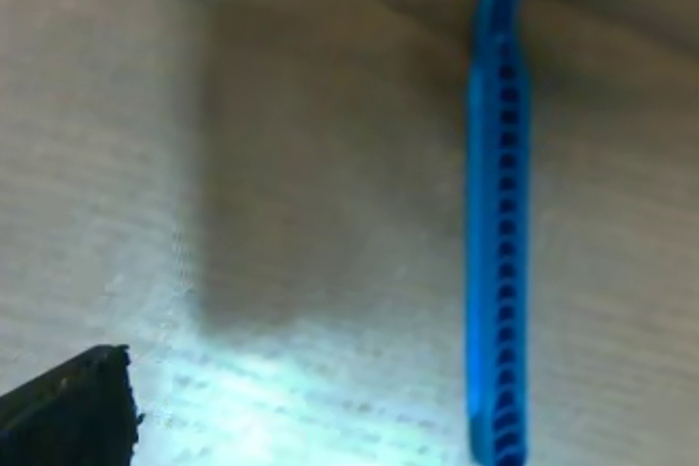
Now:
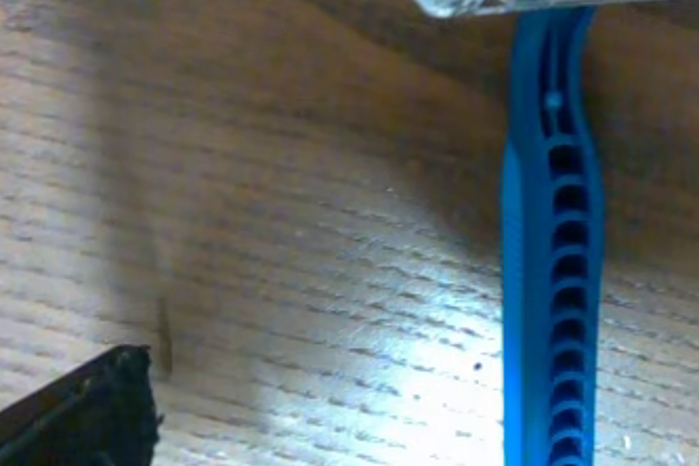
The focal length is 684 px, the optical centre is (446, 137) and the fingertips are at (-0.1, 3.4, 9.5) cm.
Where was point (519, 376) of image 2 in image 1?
[477, 233]
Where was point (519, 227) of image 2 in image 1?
[479, 113]
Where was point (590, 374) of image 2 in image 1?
[521, 238]
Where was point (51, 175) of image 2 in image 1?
[169, 89]
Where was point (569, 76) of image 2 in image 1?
[510, 21]
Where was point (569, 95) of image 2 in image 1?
[510, 35]
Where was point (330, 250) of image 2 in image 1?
[355, 146]
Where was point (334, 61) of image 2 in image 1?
[367, 19]
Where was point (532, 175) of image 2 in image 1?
[487, 80]
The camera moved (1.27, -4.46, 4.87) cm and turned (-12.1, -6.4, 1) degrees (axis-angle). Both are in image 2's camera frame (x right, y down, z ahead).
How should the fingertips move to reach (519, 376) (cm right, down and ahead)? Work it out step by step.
Match in image 1: (477, 233)
Lens distortion: small
Corrected for the turn = (477, 233) rotated by (12.1, 6.4, -1) degrees = (554, 87)
Parallax in y = 87 - 376 = -289 px
Pixels from centre = 87 - 137 = -50 px
Depth = (focal length * move down - pixels from centre * move ahead) / parallax = (684 * (-4.46) - (-50) * 4.87) / (-289) = (-3050.64 - (-243.5)) / (-289) = -2807.14 / (-289) = 9.7 cm
Right of the camera = (x - centre x) * depth / focal length = (519 - 446) * 9.7 / 684 = 1.0 cm
Down from the camera = (y - centre y) * depth / focal length = (376 - 137) * 9.7 / 684 = 3.4 cm
Offset = (right, down, depth) - fingertips = (1.0, 3.4, 9.7) - (-0.1, 3.4, 9.5) = (1.1, 0.0, 0.2) cm
Would closing now pinch that exact spot? yes
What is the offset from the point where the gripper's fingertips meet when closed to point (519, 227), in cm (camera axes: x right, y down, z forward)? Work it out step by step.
Match in image 1: (479, 113)
Lens distortion: small
Corrected for the turn = (479, 113) rotated by (12.1, 6.4, -1) degrees = (557, -38)
Parallax in y = -38 - 227 = -265 px
Pixels from centre = -38 - 137 = -175 px
Depth = (focal length * move down - pixels from centre * move ahead) / parallax = (684 * (-4.46) - (-175) * 4.87) / (-265) = (-3050.64 - (-852.25)) / (-265) = -2198.39 / (-265) = 8.3 cm
Right of the camera = (x - centre x) * depth / focal length = (519 - 446) * 8.3 / 684 = 0.9 cm
Down from the camera = (y - centre y) * depth / focal length = (227 - 137) * 8.3 / 684 = 1.1 cm
Offset = (right, down, depth) - fingertips = (0.9, 1.1, 8.3) - (-0.1, 3.4, 9.5) = (1.0, -2.3, -1.2) cm
Would closing now pinch that exact spot? no
